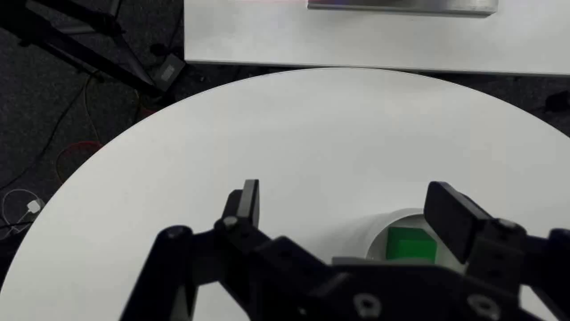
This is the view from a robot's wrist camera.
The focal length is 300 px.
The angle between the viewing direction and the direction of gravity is 8°.
